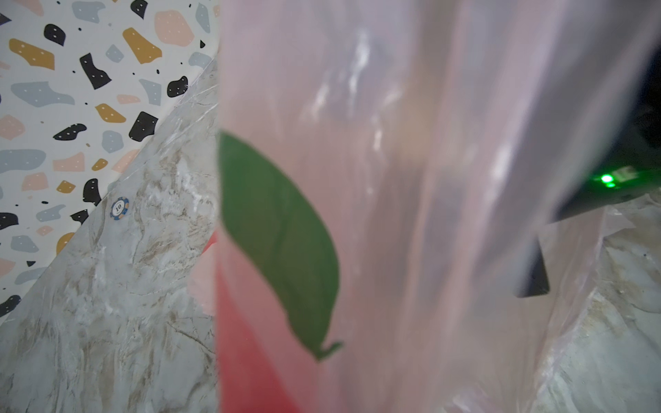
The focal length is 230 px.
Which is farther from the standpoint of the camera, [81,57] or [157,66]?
[157,66]

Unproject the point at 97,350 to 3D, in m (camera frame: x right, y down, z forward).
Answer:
(-0.329, 0.178, 0.330)

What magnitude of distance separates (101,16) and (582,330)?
26.66 inches

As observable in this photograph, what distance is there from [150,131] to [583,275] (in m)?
0.66

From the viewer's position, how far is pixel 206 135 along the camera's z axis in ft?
1.28

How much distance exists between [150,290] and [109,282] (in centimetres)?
9.2

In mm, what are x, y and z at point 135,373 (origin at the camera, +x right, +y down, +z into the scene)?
(-250, 191, 301)

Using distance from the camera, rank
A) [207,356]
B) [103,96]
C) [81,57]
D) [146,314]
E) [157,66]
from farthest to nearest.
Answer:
[157,66], [103,96], [81,57], [146,314], [207,356]

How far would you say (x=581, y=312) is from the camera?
7.41 inches

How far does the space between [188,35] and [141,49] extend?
0.09m

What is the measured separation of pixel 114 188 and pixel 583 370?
2.189 ft

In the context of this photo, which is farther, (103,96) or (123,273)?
(103,96)

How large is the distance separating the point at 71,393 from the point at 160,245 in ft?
0.72

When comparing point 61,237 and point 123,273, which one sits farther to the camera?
point 61,237

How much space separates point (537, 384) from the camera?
183 millimetres

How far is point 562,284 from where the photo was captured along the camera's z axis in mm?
195

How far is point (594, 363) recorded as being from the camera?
0.18 metres

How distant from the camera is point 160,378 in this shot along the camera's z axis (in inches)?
11.32

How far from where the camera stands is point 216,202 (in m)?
0.34

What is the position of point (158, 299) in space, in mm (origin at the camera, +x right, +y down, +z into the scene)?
(-234, 107, 323)

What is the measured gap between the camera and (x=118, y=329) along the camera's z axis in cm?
33.0

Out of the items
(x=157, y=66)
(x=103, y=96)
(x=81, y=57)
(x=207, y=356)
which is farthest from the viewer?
(x=157, y=66)

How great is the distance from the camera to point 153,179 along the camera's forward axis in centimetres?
39.9
